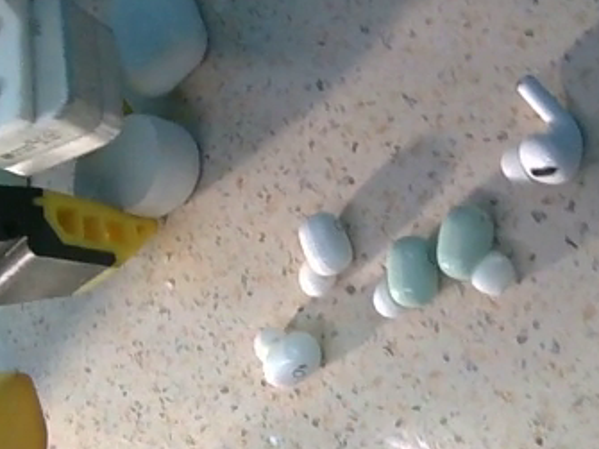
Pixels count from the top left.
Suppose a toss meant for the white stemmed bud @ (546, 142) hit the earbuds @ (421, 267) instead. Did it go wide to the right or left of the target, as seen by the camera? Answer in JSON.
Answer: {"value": "left"}
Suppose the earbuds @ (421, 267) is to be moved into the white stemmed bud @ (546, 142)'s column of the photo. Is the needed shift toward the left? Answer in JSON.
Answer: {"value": "no"}
